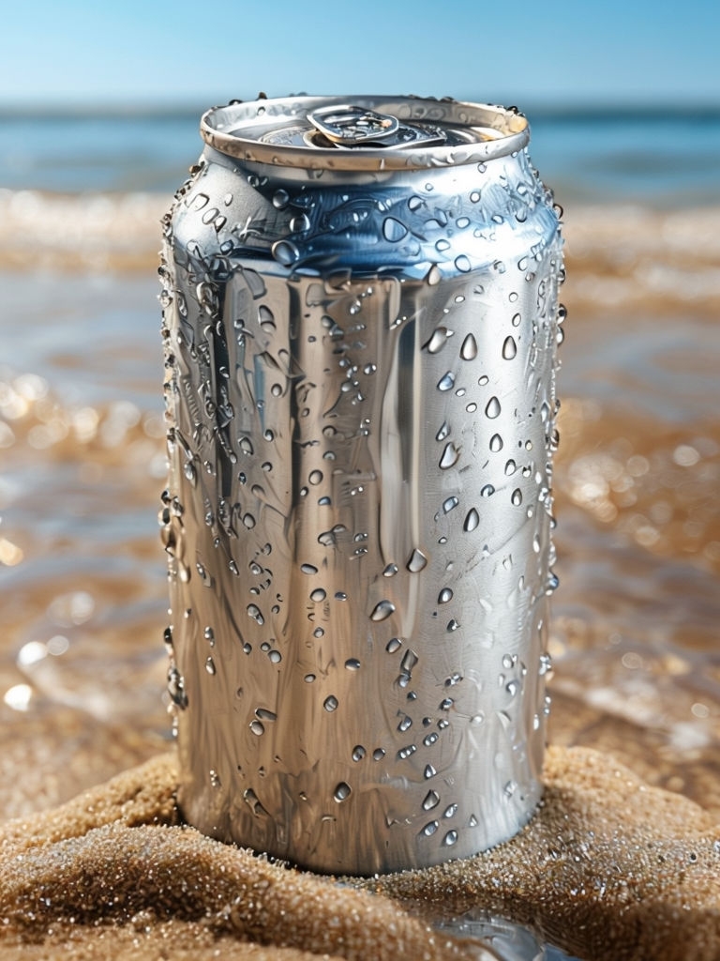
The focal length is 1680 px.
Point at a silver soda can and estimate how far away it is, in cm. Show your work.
Pixel: (362, 477)
Edges: (356, 869), (362, 96)
Span in pixels = sqrt((362 - 356)^2 + (869 - 96)^2) = 773 px
Real span ≈ 12.5 cm
Distance = focal length * real span / span in pixels = 1680 * 12.5 / 773 = 27.2 cm
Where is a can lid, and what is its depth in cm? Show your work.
Pixel: (365, 132)
Edges: (201, 129), (529, 132)
Span in pixels = sqrt((529 - 201)^2 + (132 - 129)^2) = 328 px
Real span ≈ 5.4 cm
Distance = focal length * real span / span in pixels = 1680 * 5.4 / 328 = 27.7 cm
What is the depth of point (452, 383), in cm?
26.1
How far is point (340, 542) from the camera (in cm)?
26.8
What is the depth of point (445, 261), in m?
0.25
